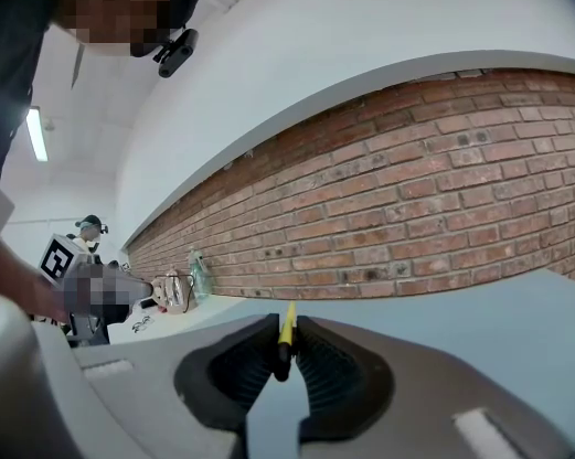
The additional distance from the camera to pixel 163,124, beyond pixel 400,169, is fifty-four centimetres.
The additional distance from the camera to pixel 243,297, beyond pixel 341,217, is twenty-six centimetres.
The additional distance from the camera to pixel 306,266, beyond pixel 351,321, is twenty-one centimetres.
